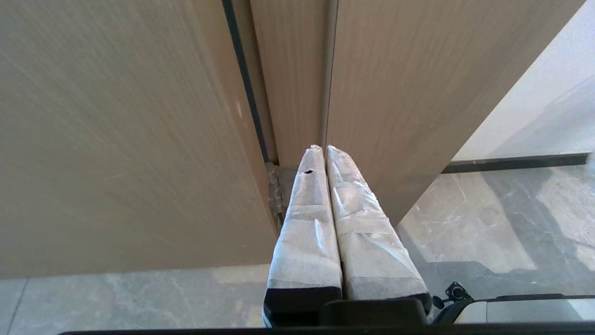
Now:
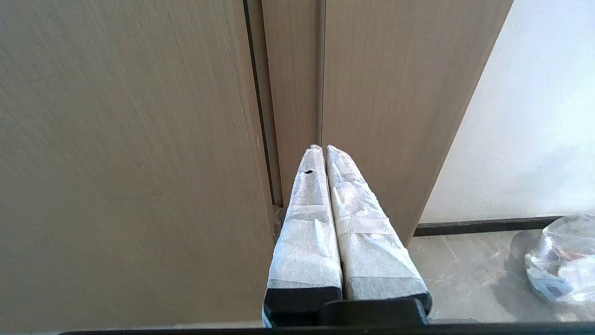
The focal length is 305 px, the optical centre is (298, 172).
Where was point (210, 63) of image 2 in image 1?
out of view
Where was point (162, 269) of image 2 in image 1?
[144, 235]
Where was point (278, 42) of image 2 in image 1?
out of view
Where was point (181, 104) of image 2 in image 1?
[103, 68]
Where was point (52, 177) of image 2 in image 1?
out of view
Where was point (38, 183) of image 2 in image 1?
out of view
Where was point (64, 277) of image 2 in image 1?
[35, 244]
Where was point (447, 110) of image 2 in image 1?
[516, 55]
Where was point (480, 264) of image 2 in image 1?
[491, 205]
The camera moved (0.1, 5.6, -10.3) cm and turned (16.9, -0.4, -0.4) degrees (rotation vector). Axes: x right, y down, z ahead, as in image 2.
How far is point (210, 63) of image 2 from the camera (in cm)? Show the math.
Match in image 1: out of view, so can't triangulate
Estimated depth ≈ 25.7 cm
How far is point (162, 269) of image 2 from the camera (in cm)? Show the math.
Match in image 1: (144, 235)
Lens distortion: small
Without the rotation = (144, 235) rotated by (-16.9, 0.4, 0.4) degrees = (128, 336)
Shift in y = 336 - 269 = 67 px
Pixels from centre = 336 - 172 = 164 px
Depth = (focal length × move down - pixels from centre × move ahead) / shift = (305 × 5.6 - 164 × (-10.3)) / 67 = (1708 - (-1689.2)) / 67 = 3397.2 / 67 = 50.7 cm
